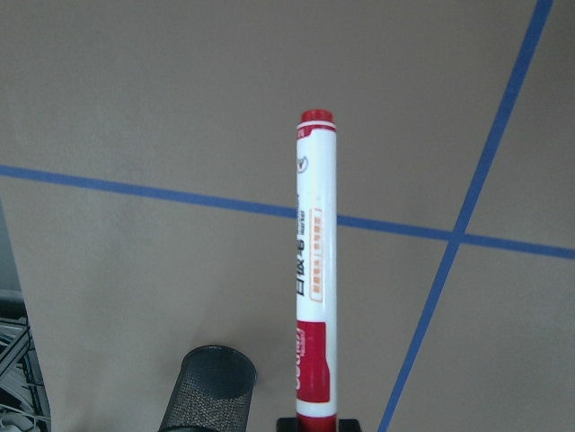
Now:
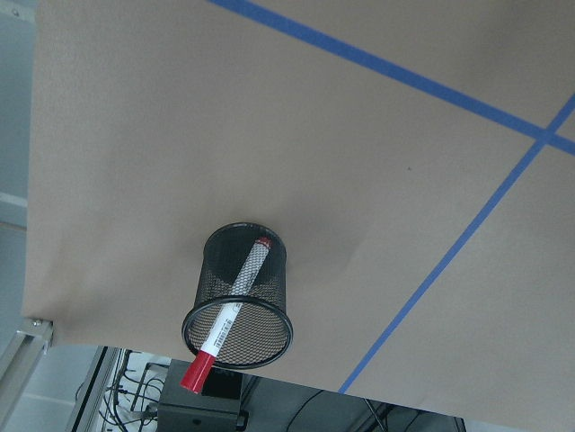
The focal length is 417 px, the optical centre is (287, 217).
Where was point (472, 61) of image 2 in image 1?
[351, 190]
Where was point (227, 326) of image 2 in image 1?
out of view
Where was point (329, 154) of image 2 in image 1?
[257, 282]
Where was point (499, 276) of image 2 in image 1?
[474, 368]
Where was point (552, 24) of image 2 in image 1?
[413, 147]
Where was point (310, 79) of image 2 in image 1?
[218, 228]
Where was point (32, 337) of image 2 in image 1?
out of view
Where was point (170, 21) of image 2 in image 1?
[97, 208]
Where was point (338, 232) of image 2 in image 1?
[292, 345]
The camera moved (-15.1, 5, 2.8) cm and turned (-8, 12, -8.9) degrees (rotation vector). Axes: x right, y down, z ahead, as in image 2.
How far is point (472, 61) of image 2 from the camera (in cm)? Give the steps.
In image 1: (351, 190)
Lens distortion: small
Without the rotation = (351, 190) rotated by (8, -12, 8.9) degrees = (272, 135)
Shift in x = 272 − 472 = -200 px
Pixels from centre = 272 − 287 = -15 px
Depth = (focal length × move right − pixels from centre × move ahead) / shift = (417 × (-15.1) − (-15) × 2.8) / (-200) = (-6296.7 − (-42)) / (-200) = -6254.7 / (-200) = 31.3 cm
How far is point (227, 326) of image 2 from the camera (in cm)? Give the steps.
In image 1: out of view, so can't triangulate
Depth ≈ 35.8 cm
